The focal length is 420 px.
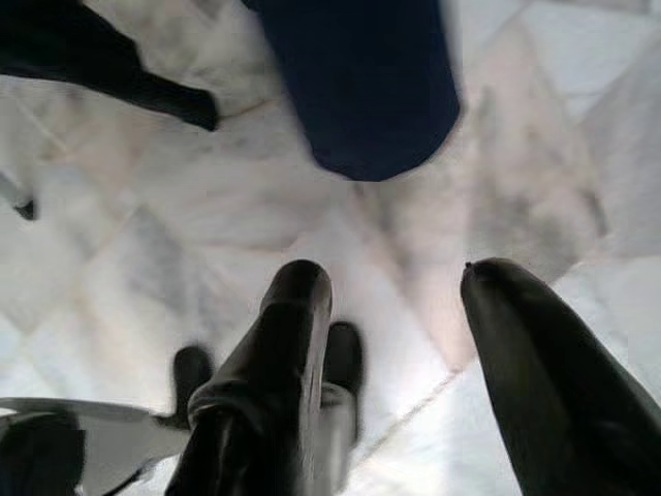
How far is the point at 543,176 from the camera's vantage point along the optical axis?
586 millimetres

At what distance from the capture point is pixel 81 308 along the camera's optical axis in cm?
71.0

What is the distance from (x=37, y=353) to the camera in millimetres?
729

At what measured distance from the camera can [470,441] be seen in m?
0.60

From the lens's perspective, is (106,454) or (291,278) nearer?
(291,278)

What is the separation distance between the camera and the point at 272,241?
649 millimetres

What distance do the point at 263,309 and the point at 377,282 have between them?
55.2 cm

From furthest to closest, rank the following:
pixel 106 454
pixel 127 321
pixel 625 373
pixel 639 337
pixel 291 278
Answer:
pixel 127 321 → pixel 639 337 → pixel 106 454 → pixel 291 278 → pixel 625 373

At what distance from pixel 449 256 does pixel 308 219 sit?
219 millimetres

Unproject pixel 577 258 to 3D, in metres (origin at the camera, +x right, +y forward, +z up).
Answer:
(0.349, 0.580, -0.022)

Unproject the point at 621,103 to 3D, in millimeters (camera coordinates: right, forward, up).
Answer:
(402, 568, 192)

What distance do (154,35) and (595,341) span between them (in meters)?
0.82

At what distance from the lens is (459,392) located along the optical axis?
0.60 m

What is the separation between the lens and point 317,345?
76mm

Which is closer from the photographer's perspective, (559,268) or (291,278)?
(291,278)

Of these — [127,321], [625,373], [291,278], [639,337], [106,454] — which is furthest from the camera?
[127,321]

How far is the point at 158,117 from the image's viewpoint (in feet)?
2.29

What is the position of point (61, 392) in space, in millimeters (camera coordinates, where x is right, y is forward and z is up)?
(-468, 721, -260)

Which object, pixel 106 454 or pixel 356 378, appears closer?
pixel 106 454

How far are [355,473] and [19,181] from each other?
2.507ft

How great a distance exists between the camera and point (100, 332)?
704 mm

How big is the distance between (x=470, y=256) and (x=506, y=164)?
141mm
